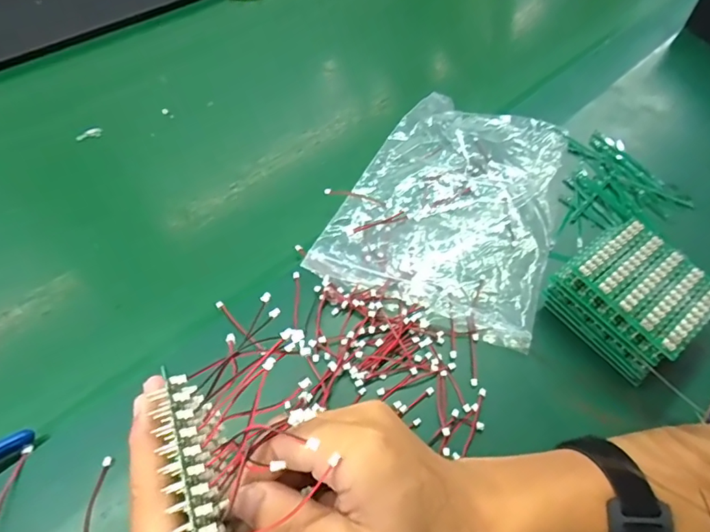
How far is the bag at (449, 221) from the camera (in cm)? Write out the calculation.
Opposite edges: (307, 251), (532, 339)
Physical size: about 21.0 cm
Apparent size = sqrt((532 - 307)^2 + (339 - 251)^2) = 242 px
Focal length: about 490 px
Depth = focal length * physical size / apparent size = 490 * 21.0 / 242 = 42.5 cm
